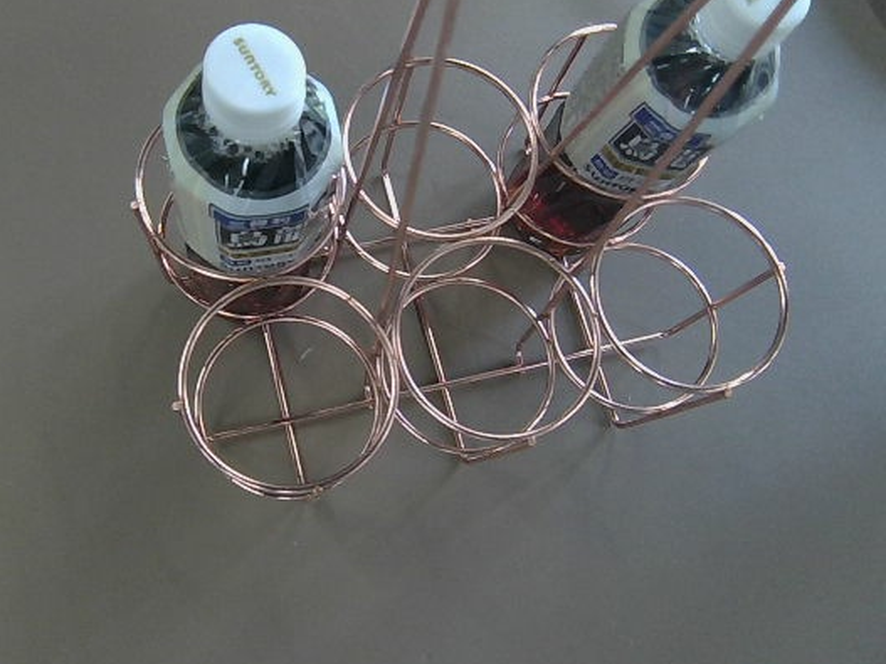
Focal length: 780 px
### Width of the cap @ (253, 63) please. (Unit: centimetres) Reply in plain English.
The width of the cap @ (253, 63) is 2.9 cm.

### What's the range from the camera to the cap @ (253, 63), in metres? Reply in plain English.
Looking through the camera, the cap @ (253, 63) is about 0.225 m away.

